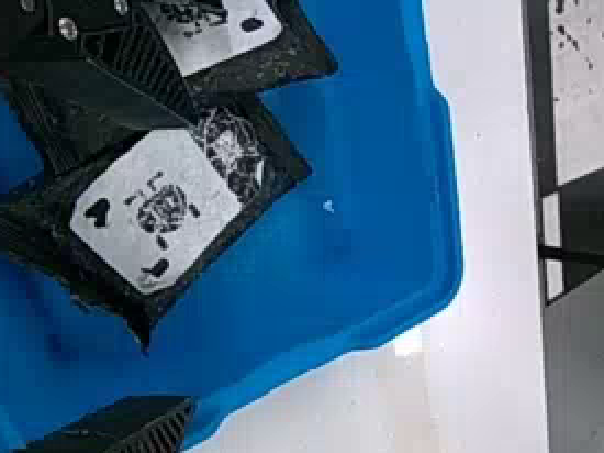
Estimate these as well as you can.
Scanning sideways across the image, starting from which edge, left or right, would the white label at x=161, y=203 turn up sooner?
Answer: left
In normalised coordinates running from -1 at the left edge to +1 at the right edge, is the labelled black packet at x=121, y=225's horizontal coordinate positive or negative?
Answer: negative
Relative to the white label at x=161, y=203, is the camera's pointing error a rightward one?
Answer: yes
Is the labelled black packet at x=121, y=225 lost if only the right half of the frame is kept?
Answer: yes
